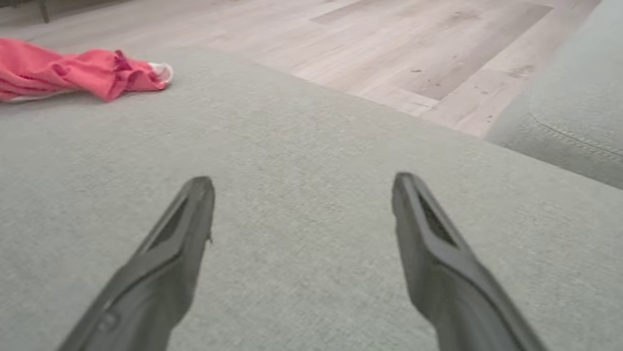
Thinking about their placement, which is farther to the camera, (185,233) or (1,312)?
(1,312)

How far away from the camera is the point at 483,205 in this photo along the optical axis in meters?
0.307

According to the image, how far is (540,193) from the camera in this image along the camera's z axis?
0.328 metres

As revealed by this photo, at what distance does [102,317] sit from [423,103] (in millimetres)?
1248

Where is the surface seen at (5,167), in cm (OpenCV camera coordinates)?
(-24.1, -0.6, 33.8)

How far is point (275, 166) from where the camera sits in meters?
0.335

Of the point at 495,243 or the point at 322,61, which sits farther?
the point at 322,61

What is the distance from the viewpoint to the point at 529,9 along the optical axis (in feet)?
6.497

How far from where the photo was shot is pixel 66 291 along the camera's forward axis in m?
0.246

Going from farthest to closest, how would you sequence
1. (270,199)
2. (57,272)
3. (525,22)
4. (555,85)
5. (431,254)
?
(525,22), (555,85), (270,199), (57,272), (431,254)

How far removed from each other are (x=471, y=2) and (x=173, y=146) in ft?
6.793

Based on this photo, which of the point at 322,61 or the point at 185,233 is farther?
the point at 322,61

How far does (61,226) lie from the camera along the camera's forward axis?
0.285m

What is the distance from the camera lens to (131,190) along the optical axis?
31.3 cm

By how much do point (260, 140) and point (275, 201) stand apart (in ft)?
0.266

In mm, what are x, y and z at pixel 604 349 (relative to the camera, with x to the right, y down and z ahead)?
(141, 84, 218)

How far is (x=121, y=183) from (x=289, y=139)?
0.442 ft

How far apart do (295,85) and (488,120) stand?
0.840m

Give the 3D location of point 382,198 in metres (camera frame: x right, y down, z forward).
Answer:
(0.048, 0.016, 0.307)

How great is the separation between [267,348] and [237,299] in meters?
0.034

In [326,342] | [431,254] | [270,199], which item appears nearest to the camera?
[431,254]

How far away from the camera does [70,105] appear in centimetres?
42.6

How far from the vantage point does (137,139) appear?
14.40 inches
